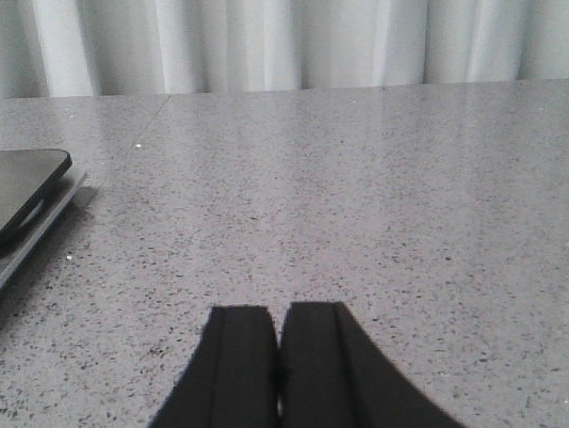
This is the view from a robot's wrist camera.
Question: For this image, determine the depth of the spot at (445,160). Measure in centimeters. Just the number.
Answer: 44.3

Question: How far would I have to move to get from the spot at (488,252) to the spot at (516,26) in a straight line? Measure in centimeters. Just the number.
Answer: 46.5

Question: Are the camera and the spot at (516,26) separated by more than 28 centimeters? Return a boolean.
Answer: true

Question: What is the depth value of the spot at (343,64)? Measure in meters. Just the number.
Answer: 0.699

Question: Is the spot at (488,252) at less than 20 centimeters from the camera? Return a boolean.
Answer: false

